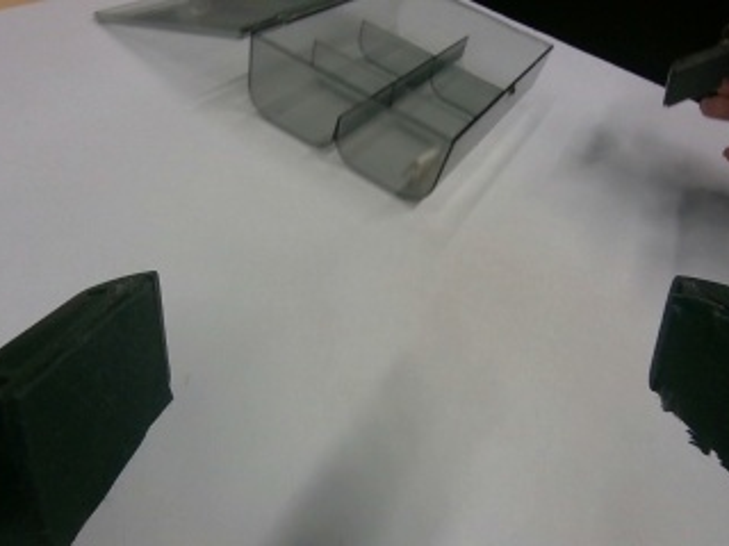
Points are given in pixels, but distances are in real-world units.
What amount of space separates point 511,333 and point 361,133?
0.403 ft

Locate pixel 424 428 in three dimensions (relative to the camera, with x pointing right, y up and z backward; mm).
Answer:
(22, -57, -181)

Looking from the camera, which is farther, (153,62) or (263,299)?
(153,62)

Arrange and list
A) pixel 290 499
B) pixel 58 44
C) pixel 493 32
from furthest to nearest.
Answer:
pixel 493 32 > pixel 58 44 > pixel 290 499

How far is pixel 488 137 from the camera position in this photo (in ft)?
1.09

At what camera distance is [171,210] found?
0.727 feet

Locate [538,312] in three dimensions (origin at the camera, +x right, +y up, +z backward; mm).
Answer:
(83, -19, -235)

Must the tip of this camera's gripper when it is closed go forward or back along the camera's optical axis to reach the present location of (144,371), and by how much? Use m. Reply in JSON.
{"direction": "back", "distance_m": 0.033}

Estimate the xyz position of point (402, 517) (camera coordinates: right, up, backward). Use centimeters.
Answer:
(1.2, -7.9, -15.9)

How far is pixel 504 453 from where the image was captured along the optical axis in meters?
0.18

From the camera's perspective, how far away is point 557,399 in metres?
0.20

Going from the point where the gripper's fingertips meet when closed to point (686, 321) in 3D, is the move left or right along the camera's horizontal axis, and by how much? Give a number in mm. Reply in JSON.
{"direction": "right", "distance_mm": 41}

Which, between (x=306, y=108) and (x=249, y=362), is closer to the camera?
(x=249, y=362)

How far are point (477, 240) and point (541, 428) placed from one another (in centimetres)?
10.3

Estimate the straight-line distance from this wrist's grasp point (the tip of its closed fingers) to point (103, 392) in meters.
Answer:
0.06

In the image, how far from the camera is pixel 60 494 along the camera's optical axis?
0.06 meters

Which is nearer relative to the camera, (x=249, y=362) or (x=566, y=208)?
(x=249, y=362)

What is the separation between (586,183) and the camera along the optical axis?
0.32m

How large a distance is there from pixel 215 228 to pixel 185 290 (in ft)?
0.12

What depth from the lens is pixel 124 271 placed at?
193 millimetres

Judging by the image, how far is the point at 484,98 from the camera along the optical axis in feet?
1.11

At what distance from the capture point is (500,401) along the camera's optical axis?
197 mm

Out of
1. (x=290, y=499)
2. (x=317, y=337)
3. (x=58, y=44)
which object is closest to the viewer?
(x=290, y=499)

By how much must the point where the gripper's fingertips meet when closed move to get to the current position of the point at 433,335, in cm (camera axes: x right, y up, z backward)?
(2.0, -1.9, -9.8)

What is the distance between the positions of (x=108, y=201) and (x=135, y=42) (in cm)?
14.7

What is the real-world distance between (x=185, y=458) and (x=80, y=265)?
9.0 centimetres

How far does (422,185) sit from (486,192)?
0.05m
